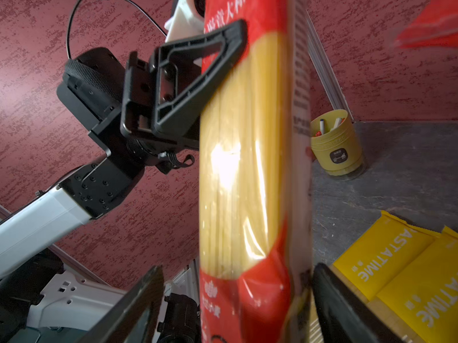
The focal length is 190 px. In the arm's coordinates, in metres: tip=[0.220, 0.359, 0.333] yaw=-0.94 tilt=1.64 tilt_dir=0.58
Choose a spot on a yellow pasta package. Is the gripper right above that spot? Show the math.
Yellow pasta package: pixel (256, 250)
Where the gripper would land: (235, 277)
Offset right in the image ~ 0.019 m
Offset up in the image ~ -0.006 m (measured parallel to the ground, though from here the point appears above the landing spot)
Image right, in the arm's axes = (cos(yaw), sin(yaw)) = (cos(-0.94), sin(-0.94)) = (0.590, -0.808)
Image up, in the arm's axes = (-sin(yaw), cos(yaw)) = (0.808, 0.590)
Move = offset right * image right + offset up * image up = 0.019 * (0.590, -0.808) + (-0.006) * (0.808, 0.590) = (0.006, -0.019) m
Goal = tip + move = (0.220, 0.359) + (0.006, -0.019) = (0.226, 0.340) m
Distance to move = sqrt(0.006**2 + (-0.019)**2) = 0.01992 m
Lined up (within 0.02 m)? 0.01992 < 0.02, so yes
